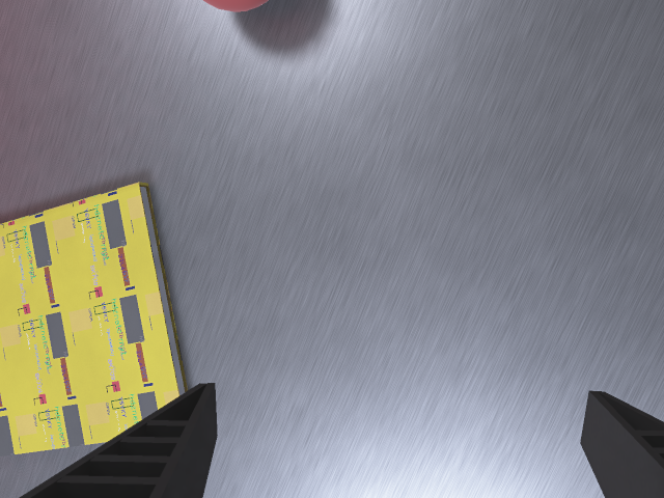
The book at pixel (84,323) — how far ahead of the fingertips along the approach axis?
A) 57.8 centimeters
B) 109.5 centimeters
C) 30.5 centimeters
C) 30.5 centimeters
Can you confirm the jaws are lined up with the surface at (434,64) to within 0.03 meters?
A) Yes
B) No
B) No
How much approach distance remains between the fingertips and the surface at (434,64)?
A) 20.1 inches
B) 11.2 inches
B) 11.2 inches
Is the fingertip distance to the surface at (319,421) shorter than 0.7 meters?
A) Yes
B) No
A) Yes
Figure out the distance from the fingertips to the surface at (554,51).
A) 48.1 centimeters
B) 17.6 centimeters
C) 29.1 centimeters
C) 29.1 centimeters
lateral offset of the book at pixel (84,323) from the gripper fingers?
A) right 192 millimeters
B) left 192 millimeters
B) left 192 millimeters
